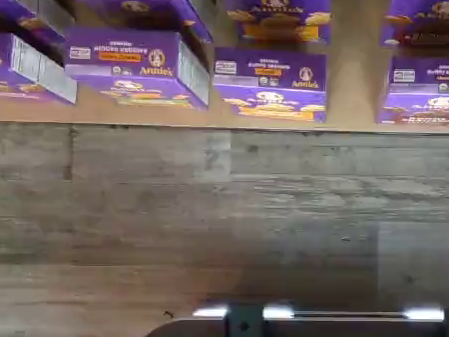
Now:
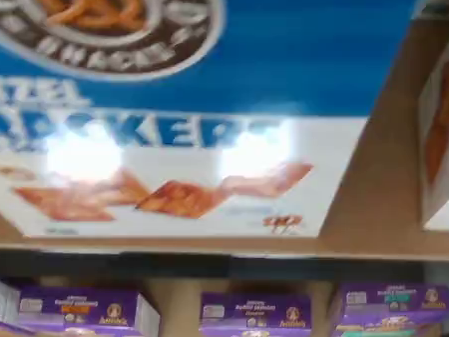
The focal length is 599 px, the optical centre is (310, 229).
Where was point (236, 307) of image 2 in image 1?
[428, 71]
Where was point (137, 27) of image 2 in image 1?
out of view
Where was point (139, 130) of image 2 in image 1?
out of view
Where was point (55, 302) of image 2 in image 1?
[249, 65]
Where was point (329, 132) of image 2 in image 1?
out of view
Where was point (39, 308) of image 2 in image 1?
[234, 70]
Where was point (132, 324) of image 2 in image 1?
[323, 88]
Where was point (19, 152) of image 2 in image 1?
out of view
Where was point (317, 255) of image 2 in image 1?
out of view
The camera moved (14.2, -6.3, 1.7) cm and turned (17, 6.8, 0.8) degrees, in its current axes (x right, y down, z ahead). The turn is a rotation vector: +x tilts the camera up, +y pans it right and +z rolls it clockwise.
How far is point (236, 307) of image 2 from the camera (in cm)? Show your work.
Match in image 1: (428, 71)
Lens distortion: small
Corrected for the turn = (428, 71) rotated by (-17, -6.8, -0.8) degrees = (352, 252)
Disparity in x = 352 - 236 = 116 px
Pixels from centre = 352 - 310 = 42 px
Depth = (focal length × move right - pixels from centre × move ahead) / disparity = (599 × 14.2 - 42 × 1.7) / 116 = (8505.8 - 71.4) / 116 = 8434.4 / 116 = 72.7 cm
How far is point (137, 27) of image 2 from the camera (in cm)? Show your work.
Match in image 1: out of view, so can't triangulate
Depth by eye ≈ 13.8 cm
